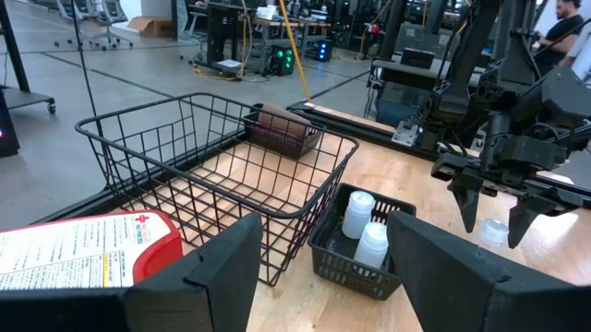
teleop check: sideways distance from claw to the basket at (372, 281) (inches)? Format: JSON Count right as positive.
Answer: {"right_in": 2.7}
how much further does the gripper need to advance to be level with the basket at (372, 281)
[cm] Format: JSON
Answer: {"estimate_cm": 16.4}
